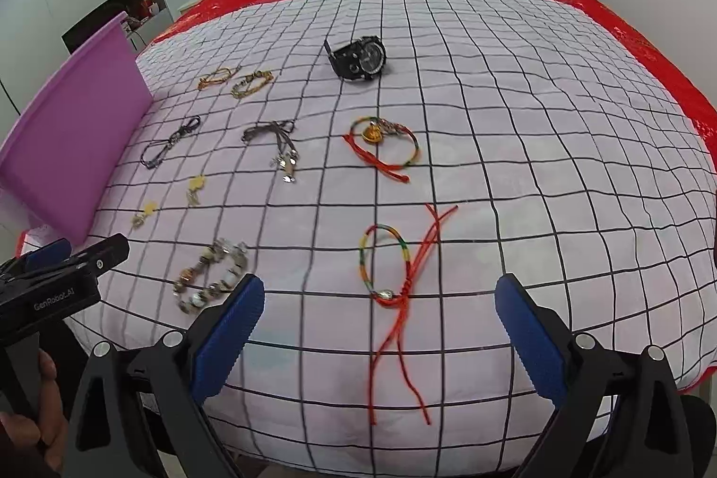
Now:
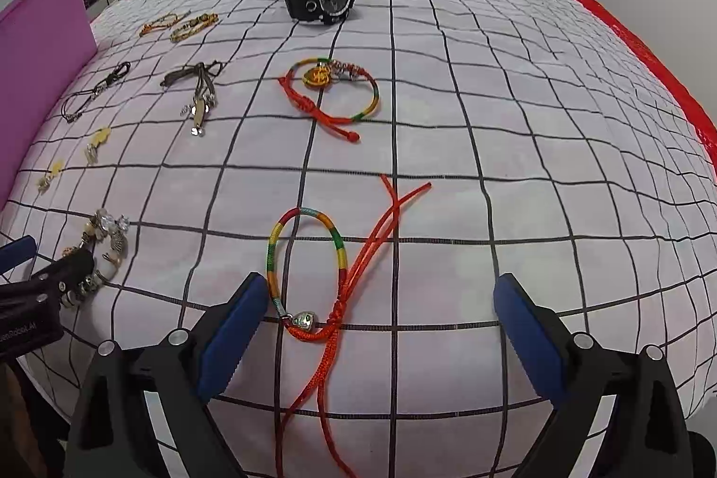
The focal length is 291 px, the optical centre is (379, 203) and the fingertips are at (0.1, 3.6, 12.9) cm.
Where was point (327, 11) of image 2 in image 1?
[367, 71]
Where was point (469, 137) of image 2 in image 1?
[482, 171]
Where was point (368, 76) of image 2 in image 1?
[409, 132]
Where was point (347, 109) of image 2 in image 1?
[397, 158]
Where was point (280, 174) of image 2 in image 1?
[360, 209]
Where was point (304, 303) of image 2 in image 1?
[384, 284]
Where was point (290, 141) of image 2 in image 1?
[362, 184]
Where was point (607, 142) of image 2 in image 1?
[591, 157]
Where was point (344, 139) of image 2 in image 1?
[399, 181]
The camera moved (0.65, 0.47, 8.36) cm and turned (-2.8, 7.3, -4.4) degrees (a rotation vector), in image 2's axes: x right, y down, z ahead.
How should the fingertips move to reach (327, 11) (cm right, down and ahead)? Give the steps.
In image 1: (367, 71)
Lens distortion: too large to triangulate
Depth: about 22.7 cm
Right of the camera: about -4.9 cm
Down from the camera: about -18.1 cm
Offset = (right, down, depth) - fingertips = (-4.9, -18.1, 22.7) - (0.1, 3.6, 12.9) = (-5.0, -21.7, 9.8) cm
Between the fingers? no
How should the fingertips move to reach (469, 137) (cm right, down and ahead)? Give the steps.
In image 1: (482, 171)
Lens distortion: too large to triangulate
Depth: about 16.7 cm
Right of the camera: about 5.4 cm
Down from the camera: about -4.0 cm
Offset = (right, down, depth) - fingertips = (5.4, -4.0, 16.7) - (0.1, 3.6, 12.9) = (5.3, -7.6, 3.8) cm
Between the fingers? no
